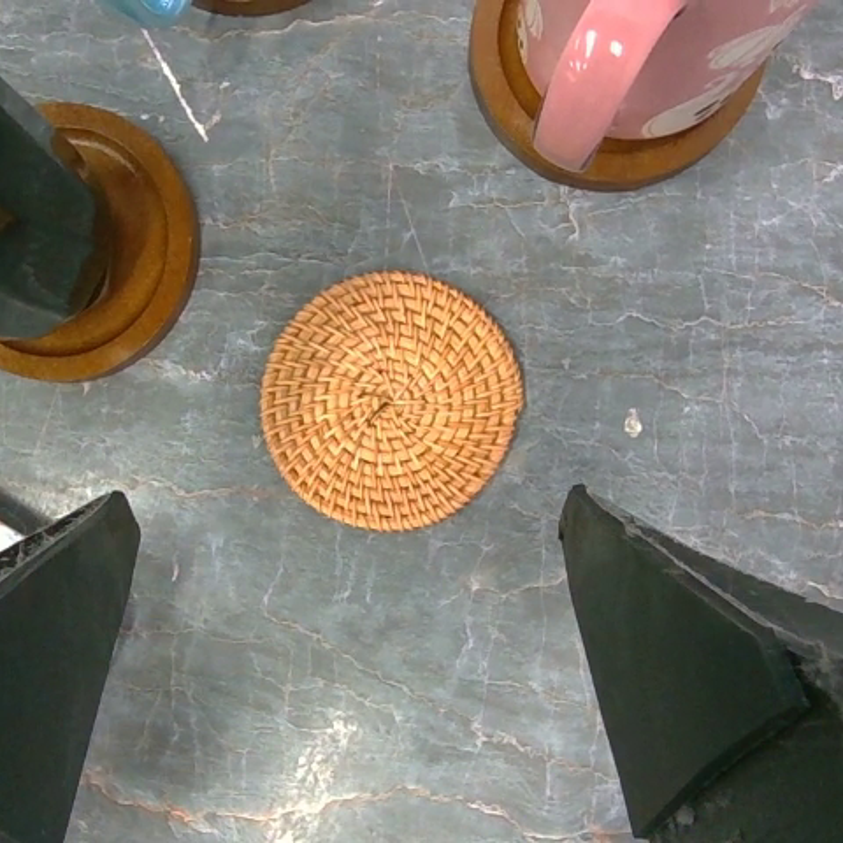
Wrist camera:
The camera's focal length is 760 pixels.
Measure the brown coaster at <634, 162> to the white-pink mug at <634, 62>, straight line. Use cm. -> Roughly 11.0 centimeters.
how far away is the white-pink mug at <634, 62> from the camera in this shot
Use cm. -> Close to 17.6 centimeters.
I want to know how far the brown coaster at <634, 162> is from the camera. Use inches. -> 11.0 inches or so.
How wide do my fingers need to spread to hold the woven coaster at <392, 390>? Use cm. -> About 9.6 centimeters.
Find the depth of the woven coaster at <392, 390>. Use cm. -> Its depth is about 28.9 centimeters.
